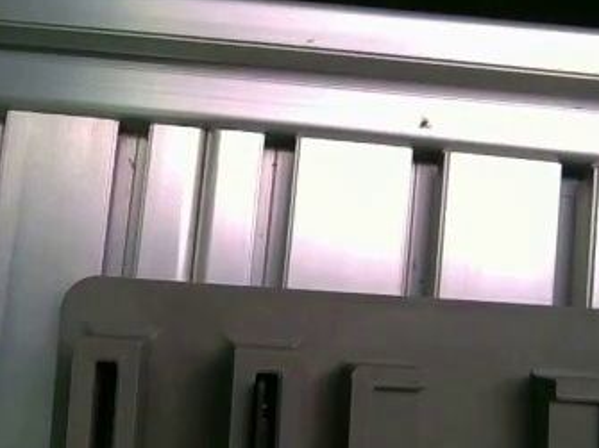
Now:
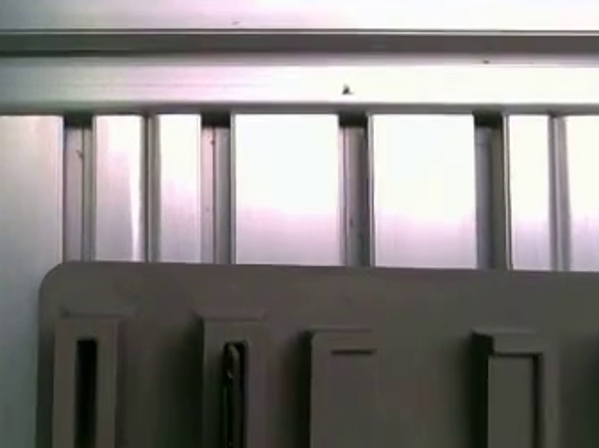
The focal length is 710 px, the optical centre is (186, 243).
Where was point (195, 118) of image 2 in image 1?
[259, 137]
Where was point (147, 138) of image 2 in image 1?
[205, 153]
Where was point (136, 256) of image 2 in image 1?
[180, 273]
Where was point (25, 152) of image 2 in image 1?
[76, 155]
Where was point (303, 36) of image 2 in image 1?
[381, 61]
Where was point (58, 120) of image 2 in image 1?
[113, 125]
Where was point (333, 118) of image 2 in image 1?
[407, 152]
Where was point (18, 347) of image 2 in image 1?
[45, 358]
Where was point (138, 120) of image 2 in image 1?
[198, 133]
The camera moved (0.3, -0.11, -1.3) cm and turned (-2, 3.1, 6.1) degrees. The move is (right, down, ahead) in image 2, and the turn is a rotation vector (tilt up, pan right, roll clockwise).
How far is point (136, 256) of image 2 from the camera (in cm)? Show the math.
In image 1: (180, 273)
Lens distortion: small
Without the rotation = (180, 273) rotated by (2, -3.1, -6.1) degrees = (144, 251)
Shift in x = 144 - 136 = 8 px, too small to triangulate
Depth by eye ≈ 20.1 cm
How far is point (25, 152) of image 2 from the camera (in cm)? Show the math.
In image 1: (76, 155)
Lens distortion: small
Without the rotation = (76, 155) rotated by (2, -3.1, -6.1) degrees = (26, 143)
Shift in y = 143 - 152 = -9 px, too small to triangulate
Depth by eye ≈ 20.2 cm
